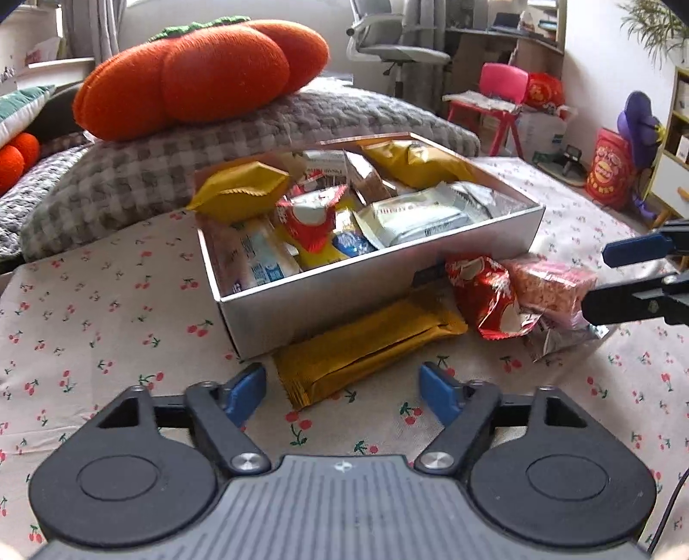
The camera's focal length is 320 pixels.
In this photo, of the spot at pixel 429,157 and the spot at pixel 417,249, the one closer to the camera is the spot at pixel 417,249.
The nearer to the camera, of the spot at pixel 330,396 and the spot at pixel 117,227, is the spot at pixel 330,396.
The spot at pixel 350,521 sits 4.4 cm from the camera.
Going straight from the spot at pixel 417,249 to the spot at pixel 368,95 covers 35.6 cm.
